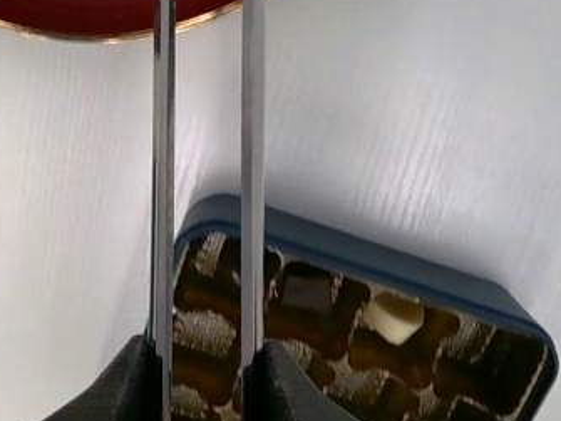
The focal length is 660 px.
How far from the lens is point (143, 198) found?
334 millimetres

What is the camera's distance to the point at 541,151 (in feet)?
1.09

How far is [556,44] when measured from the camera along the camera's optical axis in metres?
0.32

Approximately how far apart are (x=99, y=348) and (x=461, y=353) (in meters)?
0.20

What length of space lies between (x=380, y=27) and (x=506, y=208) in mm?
109

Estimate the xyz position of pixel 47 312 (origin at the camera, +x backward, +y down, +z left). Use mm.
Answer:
(-348, 56, 128)

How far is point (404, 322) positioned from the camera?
0.32 m

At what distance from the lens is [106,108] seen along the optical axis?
0.32 meters

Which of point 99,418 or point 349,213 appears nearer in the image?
point 99,418

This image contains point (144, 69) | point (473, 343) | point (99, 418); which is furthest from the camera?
point (473, 343)

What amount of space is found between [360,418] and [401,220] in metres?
0.11

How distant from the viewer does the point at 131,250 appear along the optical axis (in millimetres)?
341

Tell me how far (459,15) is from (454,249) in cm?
11.2

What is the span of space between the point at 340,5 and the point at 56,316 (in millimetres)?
216

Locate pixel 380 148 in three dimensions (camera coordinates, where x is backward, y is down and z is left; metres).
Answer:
(-0.330, -0.030, -0.048)

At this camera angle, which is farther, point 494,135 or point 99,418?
point 494,135

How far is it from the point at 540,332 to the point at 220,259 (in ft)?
0.50

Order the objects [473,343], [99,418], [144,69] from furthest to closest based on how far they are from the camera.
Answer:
[473,343]
[144,69]
[99,418]

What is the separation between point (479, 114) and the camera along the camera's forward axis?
32.8 centimetres

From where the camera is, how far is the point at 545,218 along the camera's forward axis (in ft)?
1.12

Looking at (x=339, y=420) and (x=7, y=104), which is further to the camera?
(x=7, y=104)

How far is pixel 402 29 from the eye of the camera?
317 millimetres

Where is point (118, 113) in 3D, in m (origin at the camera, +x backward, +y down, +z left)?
(-0.323, -0.048, 0.080)
